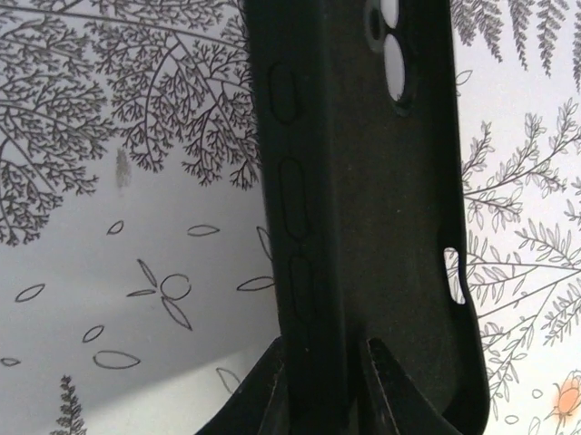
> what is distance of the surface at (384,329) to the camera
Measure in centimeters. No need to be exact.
Maybe 9cm.
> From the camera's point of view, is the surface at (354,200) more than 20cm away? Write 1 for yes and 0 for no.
0
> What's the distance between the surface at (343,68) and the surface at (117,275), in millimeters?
Just about 69mm.
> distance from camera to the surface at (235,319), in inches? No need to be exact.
The camera is 4in from the surface at (235,319).
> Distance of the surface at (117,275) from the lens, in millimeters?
94mm or so.
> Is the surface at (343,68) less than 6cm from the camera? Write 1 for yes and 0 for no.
0
